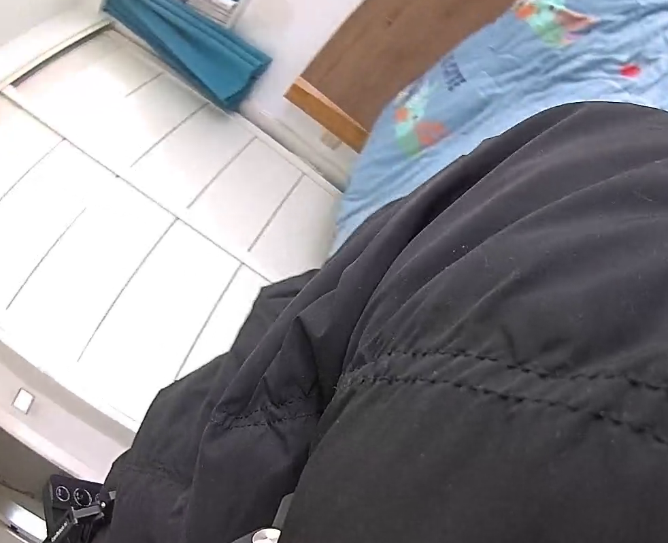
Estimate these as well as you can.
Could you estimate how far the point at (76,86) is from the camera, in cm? approximately 143.9 cm
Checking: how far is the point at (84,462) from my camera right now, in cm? approximately 137.0 cm
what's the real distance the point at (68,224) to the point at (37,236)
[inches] approximately 4.7 in
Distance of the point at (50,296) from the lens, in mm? approximately 1089 mm
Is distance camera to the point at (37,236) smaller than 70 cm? no
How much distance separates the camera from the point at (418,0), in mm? approximately 1257 mm
